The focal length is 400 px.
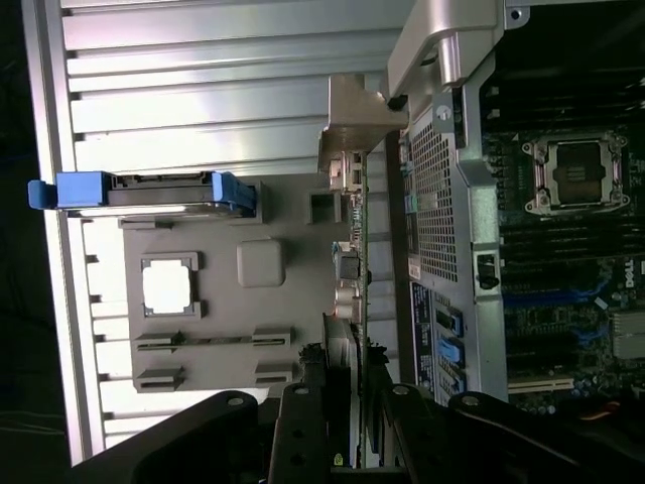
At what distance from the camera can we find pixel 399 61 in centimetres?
29.3

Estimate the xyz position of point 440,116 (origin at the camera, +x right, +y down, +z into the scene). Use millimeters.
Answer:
(72, -78, 237)

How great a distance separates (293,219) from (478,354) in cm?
21.6

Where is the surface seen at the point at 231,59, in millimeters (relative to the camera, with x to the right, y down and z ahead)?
(-88, -182, 384)

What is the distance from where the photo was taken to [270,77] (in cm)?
38.5

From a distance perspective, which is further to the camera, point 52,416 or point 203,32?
point 52,416

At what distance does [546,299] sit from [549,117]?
173mm

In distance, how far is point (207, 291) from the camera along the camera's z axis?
1.269 feet

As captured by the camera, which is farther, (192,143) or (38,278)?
(38,278)

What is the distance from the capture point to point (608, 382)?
38.6 centimetres

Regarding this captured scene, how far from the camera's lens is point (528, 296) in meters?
0.378

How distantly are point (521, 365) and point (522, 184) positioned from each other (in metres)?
0.175

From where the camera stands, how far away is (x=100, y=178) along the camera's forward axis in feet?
0.754

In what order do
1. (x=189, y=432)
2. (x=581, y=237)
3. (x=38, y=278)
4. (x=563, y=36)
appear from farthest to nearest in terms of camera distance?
(x=38, y=278), (x=581, y=237), (x=563, y=36), (x=189, y=432)

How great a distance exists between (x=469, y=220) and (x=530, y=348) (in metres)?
0.225

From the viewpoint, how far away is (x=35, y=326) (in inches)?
48.75

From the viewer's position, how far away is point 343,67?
384mm

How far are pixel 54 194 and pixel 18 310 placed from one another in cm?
130.1

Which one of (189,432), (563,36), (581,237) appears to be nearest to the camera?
(189,432)

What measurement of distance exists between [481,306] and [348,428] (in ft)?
0.428

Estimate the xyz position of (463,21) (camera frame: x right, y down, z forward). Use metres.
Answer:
(0.079, -0.126, 0.220)

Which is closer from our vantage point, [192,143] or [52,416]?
[192,143]

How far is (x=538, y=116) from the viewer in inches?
14.54
